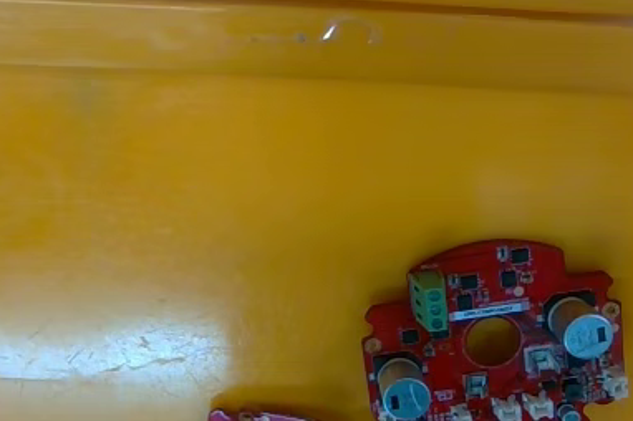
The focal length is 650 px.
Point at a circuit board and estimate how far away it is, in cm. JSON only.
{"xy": [501, 357], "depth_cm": 23.4}
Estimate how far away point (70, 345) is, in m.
0.239
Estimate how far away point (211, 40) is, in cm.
13.2
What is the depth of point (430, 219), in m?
0.219
